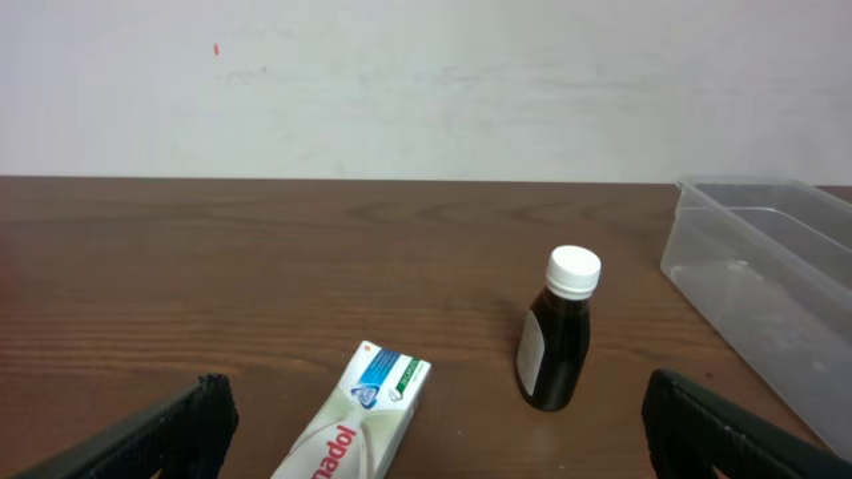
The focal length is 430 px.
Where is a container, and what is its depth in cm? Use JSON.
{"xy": [755, 265], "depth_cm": 32.2}
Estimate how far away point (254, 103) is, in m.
0.558
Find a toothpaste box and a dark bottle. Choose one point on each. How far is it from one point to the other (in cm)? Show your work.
Toothpaste box: pixel (344, 447), depth ≈ 23.3 cm
Dark bottle: pixel (554, 339), depth ≈ 26.7 cm
Difference across the image ≈ 13.3 cm
Depth difference = 26.7 - 23.3 = 3.4 cm
Total distance = sqrt(difference across the image^2 + depth difference^2) = sqrt(13.3^2 + 3.4^2) = 13.7 cm
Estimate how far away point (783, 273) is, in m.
0.297
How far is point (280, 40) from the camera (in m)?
0.522
